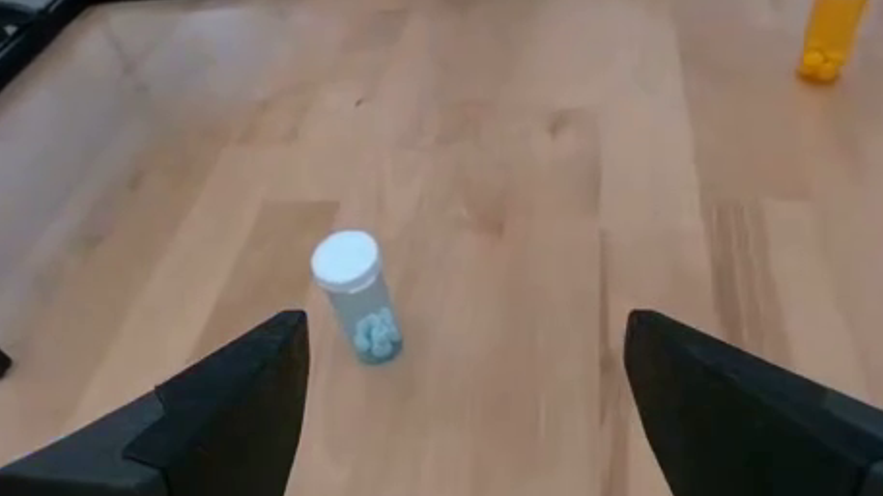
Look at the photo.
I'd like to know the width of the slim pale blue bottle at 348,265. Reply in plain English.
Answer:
The physical width of the slim pale blue bottle at 348,265 comes out to 0.022 meters.
